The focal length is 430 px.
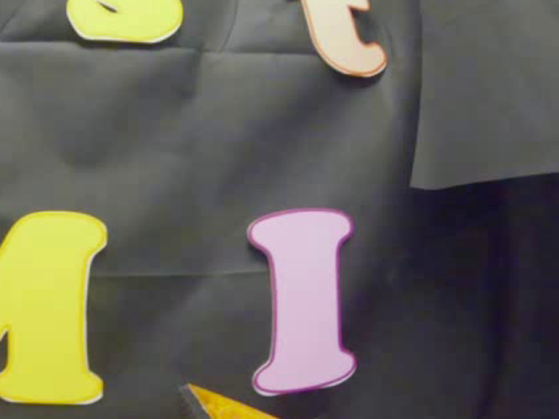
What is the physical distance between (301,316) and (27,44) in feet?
2.002

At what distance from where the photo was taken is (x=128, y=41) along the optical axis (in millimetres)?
576

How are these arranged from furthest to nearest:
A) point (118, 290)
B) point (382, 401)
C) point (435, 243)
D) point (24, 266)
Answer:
point (435, 243) → point (382, 401) → point (118, 290) → point (24, 266)

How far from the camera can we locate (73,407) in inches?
17.82

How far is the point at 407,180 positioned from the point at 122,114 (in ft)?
1.585

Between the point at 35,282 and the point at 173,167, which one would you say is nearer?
the point at 35,282

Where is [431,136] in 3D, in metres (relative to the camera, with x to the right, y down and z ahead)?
(0.271, -0.128, 0.672)

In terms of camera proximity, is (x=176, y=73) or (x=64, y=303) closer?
(x=64, y=303)

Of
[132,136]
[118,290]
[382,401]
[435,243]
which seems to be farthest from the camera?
[435,243]

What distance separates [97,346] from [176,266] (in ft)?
0.522

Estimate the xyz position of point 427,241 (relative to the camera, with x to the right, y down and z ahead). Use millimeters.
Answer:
(272, 59, 713)

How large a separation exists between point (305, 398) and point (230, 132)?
1.506 feet

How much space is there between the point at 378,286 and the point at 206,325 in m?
0.286

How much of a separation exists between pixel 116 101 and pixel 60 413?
50.4 cm

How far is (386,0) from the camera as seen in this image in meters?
0.813

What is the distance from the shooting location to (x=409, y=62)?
0.773 meters

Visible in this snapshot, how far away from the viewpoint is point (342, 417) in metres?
0.614

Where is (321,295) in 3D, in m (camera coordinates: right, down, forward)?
(0.069, 0.137, 0.609)

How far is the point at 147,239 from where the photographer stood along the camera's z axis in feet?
1.731

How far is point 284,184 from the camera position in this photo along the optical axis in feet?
2.057

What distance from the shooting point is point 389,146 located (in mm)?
710

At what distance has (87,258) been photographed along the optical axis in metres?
0.487

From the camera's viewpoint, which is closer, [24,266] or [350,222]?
[24,266]
